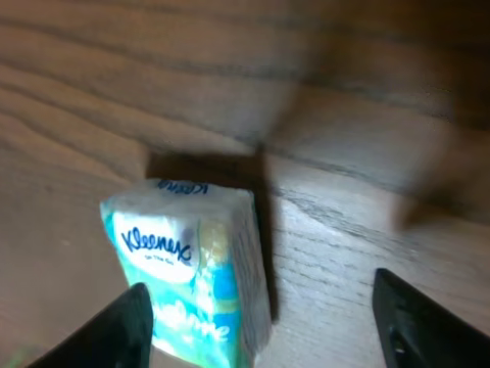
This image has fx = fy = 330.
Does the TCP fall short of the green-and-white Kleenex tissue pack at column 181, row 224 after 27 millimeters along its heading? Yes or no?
No.
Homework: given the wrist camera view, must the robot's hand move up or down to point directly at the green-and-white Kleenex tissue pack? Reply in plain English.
To aim directly at the green-and-white Kleenex tissue pack, the end effector must shift, in its own camera frame, up.
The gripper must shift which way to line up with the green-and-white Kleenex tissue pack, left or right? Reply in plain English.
To grasp the green-and-white Kleenex tissue pack, the jaws have to slide left.
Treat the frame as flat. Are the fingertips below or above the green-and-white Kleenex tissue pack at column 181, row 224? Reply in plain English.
In the frame, the fingertips are below the green-and-white Kleenex tissue pack at column 181, row 224.
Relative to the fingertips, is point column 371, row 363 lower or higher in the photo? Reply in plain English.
Point column 371, row 363 is lower in the photo.
